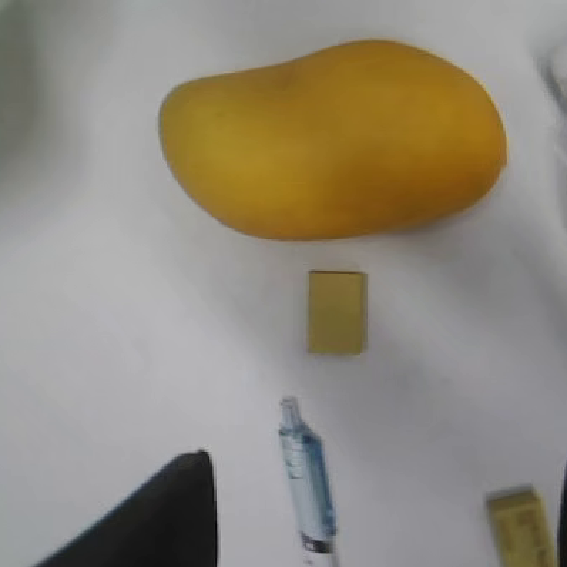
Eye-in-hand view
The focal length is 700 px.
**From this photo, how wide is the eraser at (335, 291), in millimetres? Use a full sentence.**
In reality, the eraser at (335, 291) is 22 mm wide.

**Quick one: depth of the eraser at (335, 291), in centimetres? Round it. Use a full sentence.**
The eraser at (335, 291) has a depth from the camera of 27 cm.

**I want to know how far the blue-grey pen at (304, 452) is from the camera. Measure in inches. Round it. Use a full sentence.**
Measured from the camera, the blue-grey pen at (304, 452) is 11 in away.

